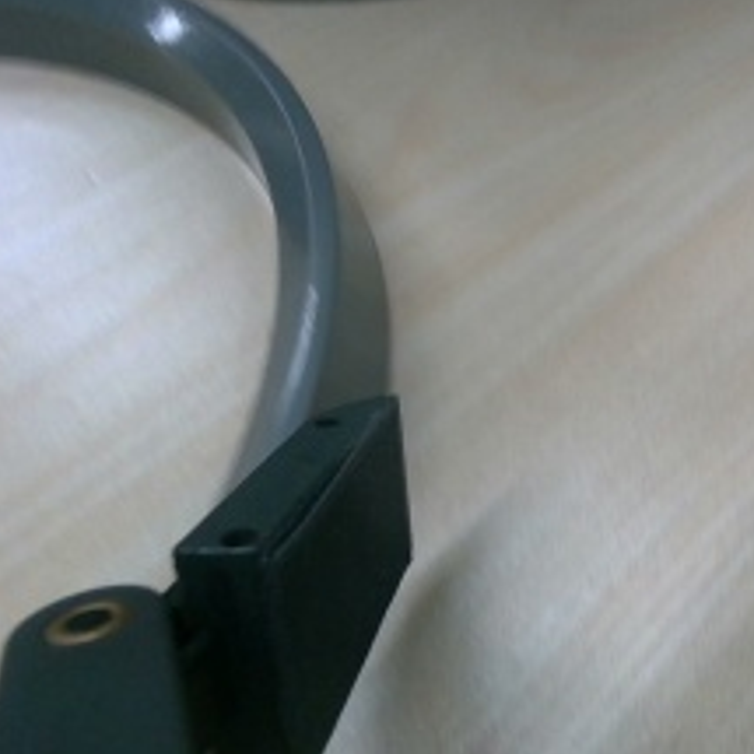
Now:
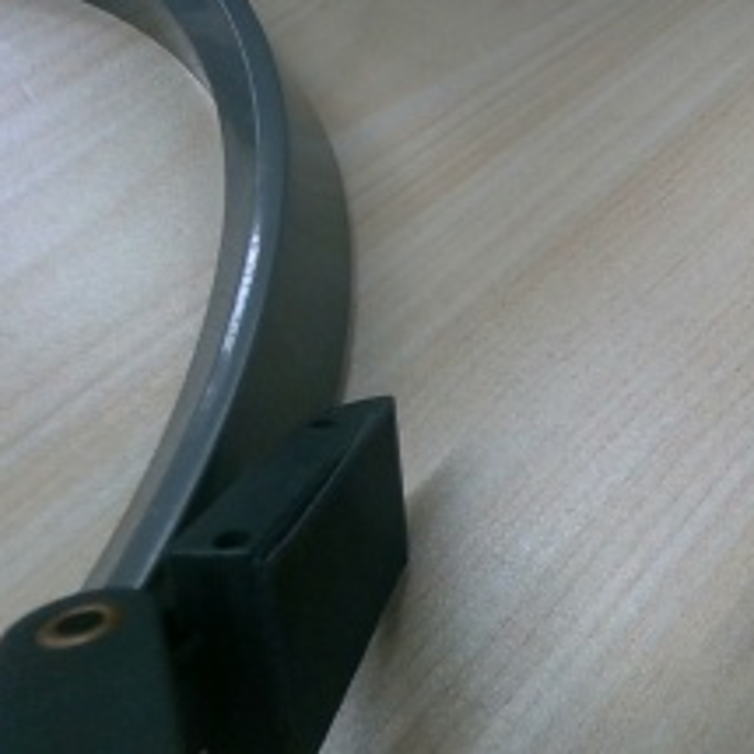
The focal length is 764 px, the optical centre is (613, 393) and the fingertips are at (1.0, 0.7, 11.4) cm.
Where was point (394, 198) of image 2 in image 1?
[429, 283]
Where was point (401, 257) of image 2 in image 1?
[434, 339]
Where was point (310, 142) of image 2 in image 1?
[353, 225]
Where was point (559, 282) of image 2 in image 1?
[583, 363]
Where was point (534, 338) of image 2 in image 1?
[560, 415]
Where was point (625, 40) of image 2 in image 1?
[646, 139]
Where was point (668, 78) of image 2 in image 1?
[685, 175]
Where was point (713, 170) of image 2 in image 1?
[727, 261]
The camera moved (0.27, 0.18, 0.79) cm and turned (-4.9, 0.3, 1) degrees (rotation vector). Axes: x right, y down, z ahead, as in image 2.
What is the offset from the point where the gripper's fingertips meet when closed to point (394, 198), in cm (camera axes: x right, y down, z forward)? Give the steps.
Match in image 1: (429, 283)
Lens distortion: small
With the camera's turn undone = (429, 283) rotated by (4.9, -0.3, -1) degrees = (419, 218)
Shift in x = 419 - 394 = 25 px
Pixels from centre = 419 - 613 = -194 px
Depth = (focal length * move right - pixels from centre * move ahead) / shift = (764 * 0.27 - (-194) * 0.79) / 25 = (206.28 - (-153.26)) / 25 = 359.54 / 25 = 14.4 cm
Right of the camera = (x - centre x) * depth / focal length = (394 - 613) * 14.4 / 764 = -4.1 cm
Down from the camera = (y - centre y) * depth / focal length = (198 - 393) * 14.4 / 764 = -3.7 cm
From the fingertips = (right, down, depth) - fingertips = (-4.1, -3.7, 14.4) - (1.0, 0.7, 11.4) = (-5.1, -4.4, 3.0) cm
Would closing now pinch that exact spot? no
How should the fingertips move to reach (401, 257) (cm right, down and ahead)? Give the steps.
Match in image 1: (434, 339)
Lens distortion: small
With the camera's turn undone = (434, 339) rotated by (4.9, -0.3, -1) degrees = (427, 276)
Shift in x = 427 - 401 = 26 px
Pixels from centre = 427 - 613 = -186 px
Depth = (focal length * move right - pixels from centre * move ahead) / shift = (764 * 0.27 - (-186) * 0.79) / 26 = (206.28 - (-146.94)) / 26 = 353.22 / 26 = 13.6 cm
Right of the camera = (x - centre x) * depth / focal length = (401 - 613) * 13.6 / 764 = -3.8 cm
Down from the camera = (y - centre y) * depth / focal length = (257 - 393) * 13.6 / 764 = -2.4 cm
From the fingertips = (right, down, depth) - fingertips = (-3.8, -2.4, 13.6) - (1.0, 0.7, 11.4) = (-4.8, -3.1, 2.2) cm
Would closing now pinch that exact spot? no
